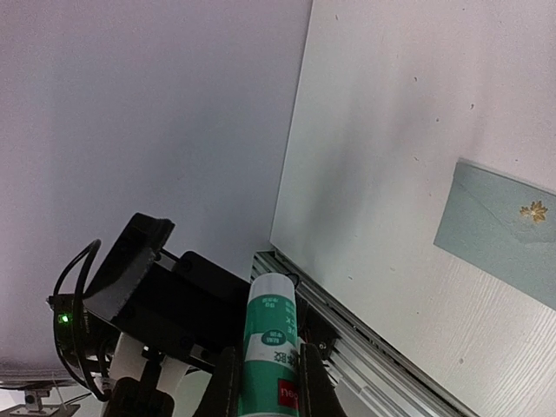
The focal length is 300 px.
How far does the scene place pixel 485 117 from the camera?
0.28 meters

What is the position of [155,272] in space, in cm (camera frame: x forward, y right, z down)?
(17.6, -7.3, 4.0)

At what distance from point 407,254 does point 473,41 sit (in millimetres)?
307

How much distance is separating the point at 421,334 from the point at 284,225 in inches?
14.95

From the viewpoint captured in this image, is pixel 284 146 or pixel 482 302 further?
pixel 284 146

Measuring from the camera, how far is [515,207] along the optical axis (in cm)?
25.5

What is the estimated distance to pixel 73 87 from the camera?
405 millimetres

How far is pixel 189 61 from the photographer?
488 mm

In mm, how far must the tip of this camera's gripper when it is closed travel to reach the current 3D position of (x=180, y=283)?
103

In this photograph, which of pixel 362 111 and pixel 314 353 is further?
pixel 362 111

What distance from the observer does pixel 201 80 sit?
0.51 meters

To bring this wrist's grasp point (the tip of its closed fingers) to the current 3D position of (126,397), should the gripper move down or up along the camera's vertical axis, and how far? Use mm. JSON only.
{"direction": "down", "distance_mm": 55}

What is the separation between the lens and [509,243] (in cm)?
26.1

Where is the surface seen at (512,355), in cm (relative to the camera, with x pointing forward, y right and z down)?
(24.1, 28.3, 17.2)

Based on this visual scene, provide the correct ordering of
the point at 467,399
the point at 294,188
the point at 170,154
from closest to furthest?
the point at 467,399
the point at 170,154
the point at 294,188

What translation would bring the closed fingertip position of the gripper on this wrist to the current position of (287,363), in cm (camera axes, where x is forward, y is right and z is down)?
(-0.9, 0.6, -0.4)

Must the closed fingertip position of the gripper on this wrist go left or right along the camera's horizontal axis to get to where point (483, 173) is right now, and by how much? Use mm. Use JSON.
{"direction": "right", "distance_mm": 250}

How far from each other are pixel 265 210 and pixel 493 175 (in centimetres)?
48.6

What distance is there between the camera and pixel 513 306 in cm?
25.1

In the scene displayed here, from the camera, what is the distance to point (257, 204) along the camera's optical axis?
0.66 meters

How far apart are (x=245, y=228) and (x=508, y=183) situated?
526 millimetres

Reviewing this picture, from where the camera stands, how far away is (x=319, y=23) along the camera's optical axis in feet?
1.75

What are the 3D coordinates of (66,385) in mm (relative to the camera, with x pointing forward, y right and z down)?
(526, -507, 435)

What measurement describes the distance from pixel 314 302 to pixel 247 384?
1.647ft

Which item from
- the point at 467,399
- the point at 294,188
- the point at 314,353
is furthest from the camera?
the point at 294,188

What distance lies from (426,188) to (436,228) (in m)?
0.06
